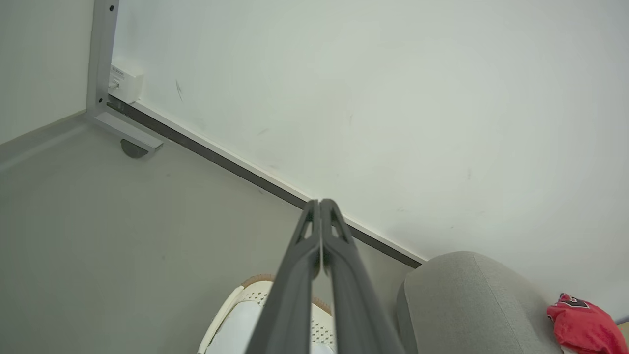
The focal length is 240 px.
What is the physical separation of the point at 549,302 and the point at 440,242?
380 millimetres

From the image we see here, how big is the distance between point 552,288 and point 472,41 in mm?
1153

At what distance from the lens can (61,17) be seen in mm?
392

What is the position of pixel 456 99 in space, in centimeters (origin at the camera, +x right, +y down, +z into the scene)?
(38.1, -23.8, 63.4)

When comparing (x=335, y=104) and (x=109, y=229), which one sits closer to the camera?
(x=109, y=229)

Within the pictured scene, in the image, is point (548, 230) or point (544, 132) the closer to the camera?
point (544, 132)

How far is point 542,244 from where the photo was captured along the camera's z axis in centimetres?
88.5

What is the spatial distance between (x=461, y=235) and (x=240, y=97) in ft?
2.998

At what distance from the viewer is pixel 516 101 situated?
62.0 centimetres

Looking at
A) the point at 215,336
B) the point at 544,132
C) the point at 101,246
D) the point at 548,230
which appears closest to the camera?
the point at 215,336

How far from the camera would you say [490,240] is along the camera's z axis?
2.953 feet

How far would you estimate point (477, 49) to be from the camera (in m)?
0.567

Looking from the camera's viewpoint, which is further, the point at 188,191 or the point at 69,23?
the point at 188,191

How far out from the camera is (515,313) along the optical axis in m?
0.495

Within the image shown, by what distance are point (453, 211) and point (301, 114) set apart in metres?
0.620

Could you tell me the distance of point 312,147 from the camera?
752mm

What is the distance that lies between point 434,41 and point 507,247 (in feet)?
2.696

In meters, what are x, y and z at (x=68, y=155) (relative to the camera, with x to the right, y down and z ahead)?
(-0.601, -0.079, 0.555)

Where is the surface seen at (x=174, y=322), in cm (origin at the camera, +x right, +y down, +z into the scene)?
(-27.1, 25.9, 45.1)

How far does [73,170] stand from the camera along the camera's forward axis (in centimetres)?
53.8

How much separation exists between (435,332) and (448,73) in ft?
2.123

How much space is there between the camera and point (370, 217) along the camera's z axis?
2.924 feet

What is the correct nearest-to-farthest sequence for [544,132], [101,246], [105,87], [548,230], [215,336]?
1. [215,336]
2. [101,246]
3. [105,87]
4. [544,132]
5. [548,230]
